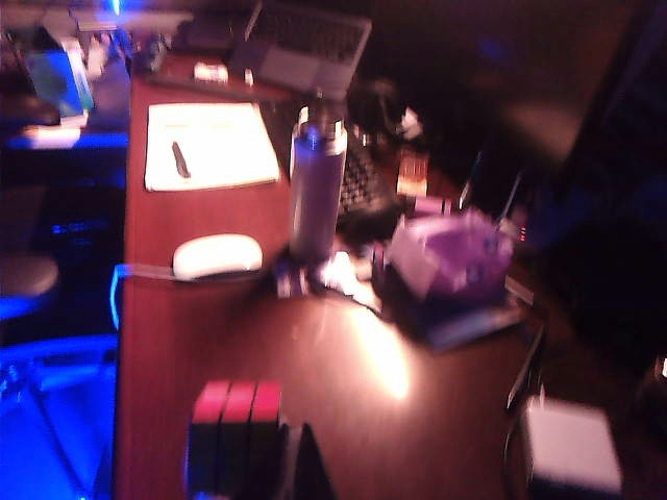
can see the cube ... yes
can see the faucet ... no
